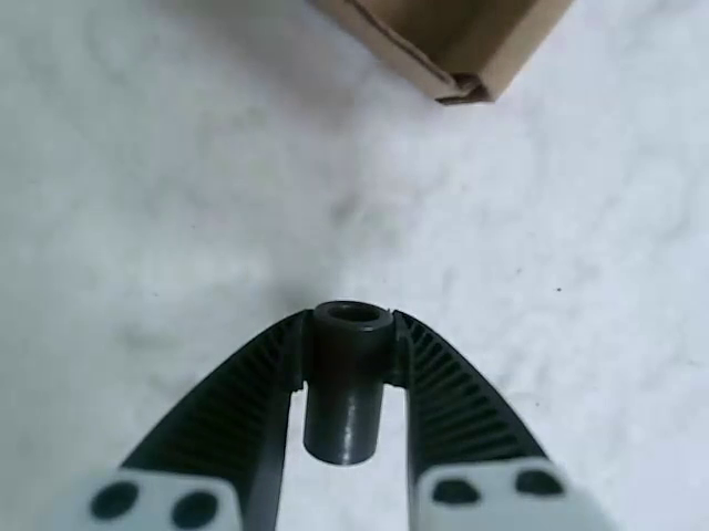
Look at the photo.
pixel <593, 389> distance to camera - 16.2 cm
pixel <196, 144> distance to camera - 13.8 cm
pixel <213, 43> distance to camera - 13.3 cm
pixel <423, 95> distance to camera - 13.9 cm
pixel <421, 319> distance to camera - 15.3 cm
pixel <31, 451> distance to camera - 15.6 cm
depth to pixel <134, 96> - 13.5 cm
